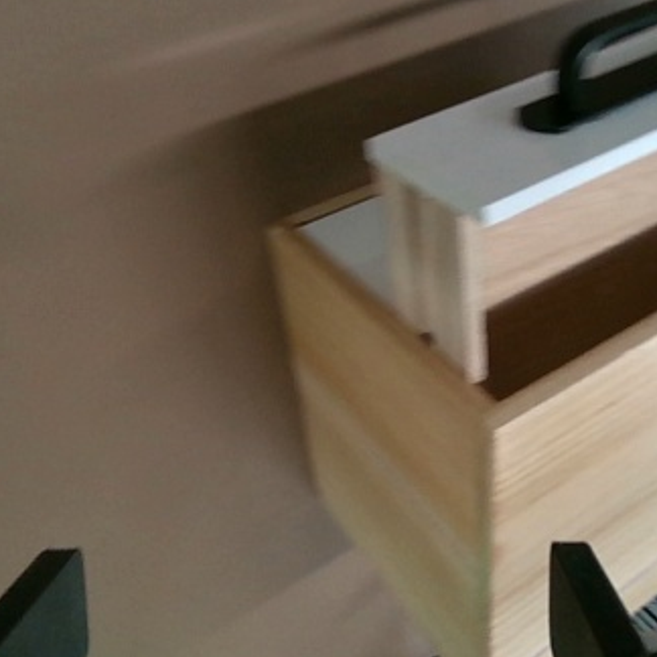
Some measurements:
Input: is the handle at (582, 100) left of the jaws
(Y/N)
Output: N
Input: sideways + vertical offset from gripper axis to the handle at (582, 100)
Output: right by 9.8 cm, up by 11.5 cm
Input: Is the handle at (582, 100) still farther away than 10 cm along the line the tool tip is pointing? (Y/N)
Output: Y
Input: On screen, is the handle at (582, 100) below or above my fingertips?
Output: above
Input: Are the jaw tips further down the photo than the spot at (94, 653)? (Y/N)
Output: N
